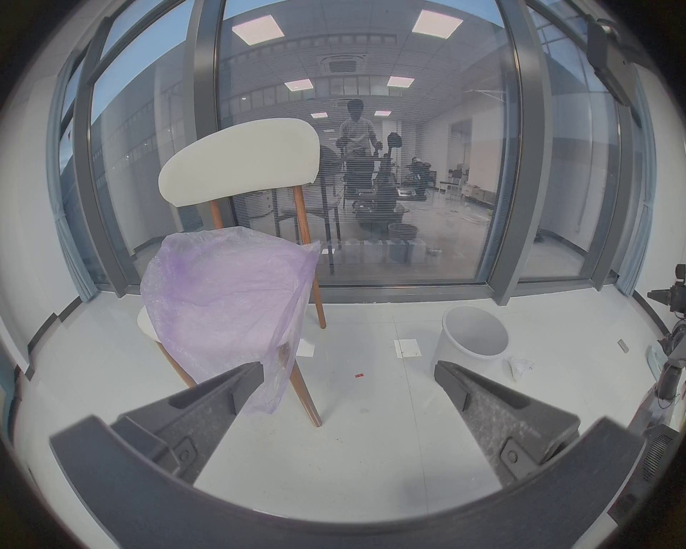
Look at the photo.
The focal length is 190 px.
Relative to the camera, point (461, 360) sits at a depth of 43.9 centimeters.
